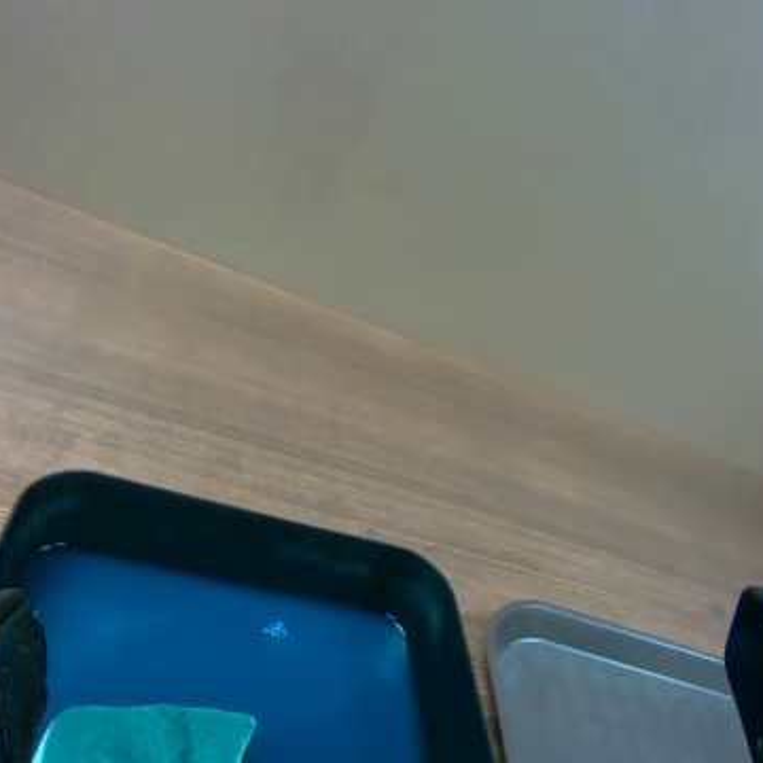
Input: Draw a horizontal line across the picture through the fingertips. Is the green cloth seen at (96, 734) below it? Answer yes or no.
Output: Yes
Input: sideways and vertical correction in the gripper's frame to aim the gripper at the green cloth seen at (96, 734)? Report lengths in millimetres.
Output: 88 mm to the left, then 115 mm down
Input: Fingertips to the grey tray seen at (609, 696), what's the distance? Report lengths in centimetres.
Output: 32.0 cm
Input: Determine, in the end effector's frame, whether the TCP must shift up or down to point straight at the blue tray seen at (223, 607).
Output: Down
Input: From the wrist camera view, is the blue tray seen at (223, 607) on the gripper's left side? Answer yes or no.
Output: Yes
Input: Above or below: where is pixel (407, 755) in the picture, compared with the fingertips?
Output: Below
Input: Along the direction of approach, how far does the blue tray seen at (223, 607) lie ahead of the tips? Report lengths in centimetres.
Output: 15.7 cm
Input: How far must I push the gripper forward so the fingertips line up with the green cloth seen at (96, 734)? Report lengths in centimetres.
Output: 6.8 cm
